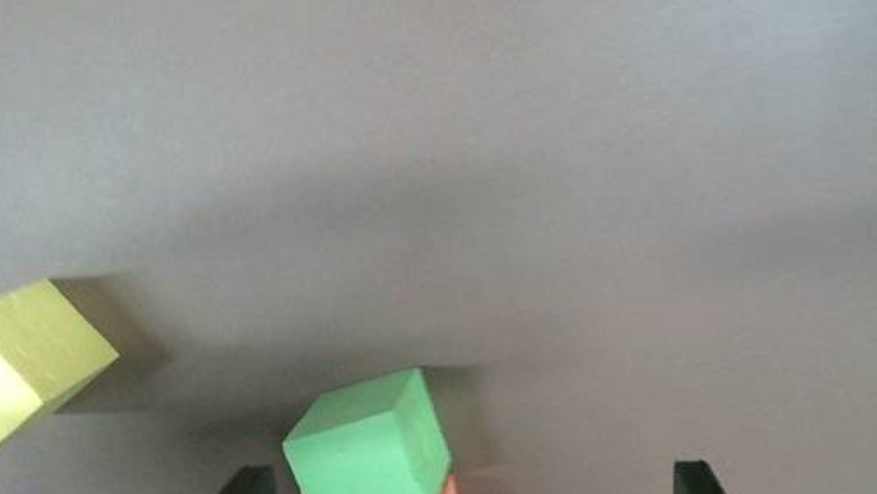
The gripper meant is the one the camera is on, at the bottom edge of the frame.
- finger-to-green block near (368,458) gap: 18.2 cm
